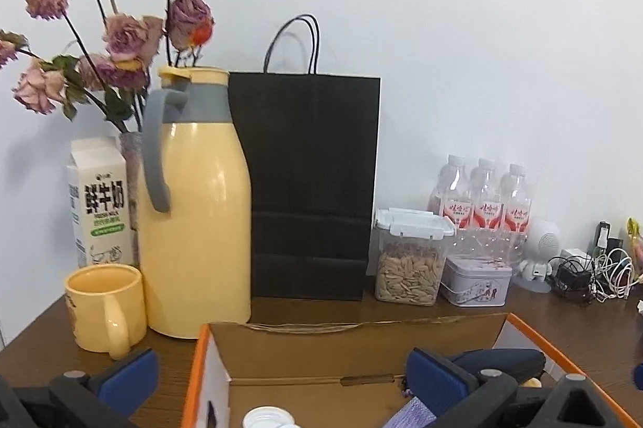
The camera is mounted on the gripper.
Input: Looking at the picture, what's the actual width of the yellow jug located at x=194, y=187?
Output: Something like 13.0 cm.
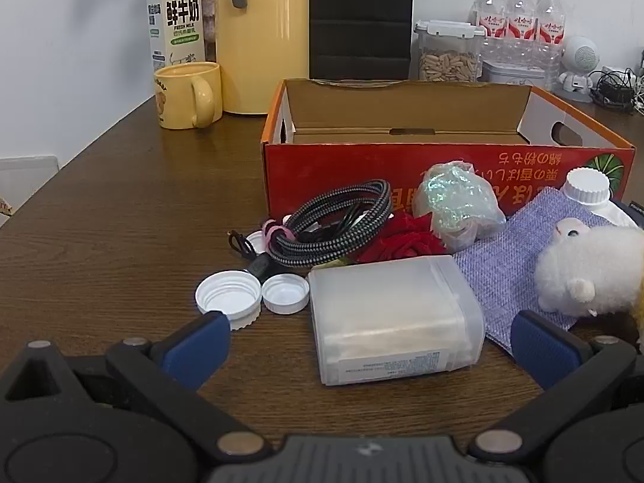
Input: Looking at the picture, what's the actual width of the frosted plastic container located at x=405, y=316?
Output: Something like 8.5 cm.
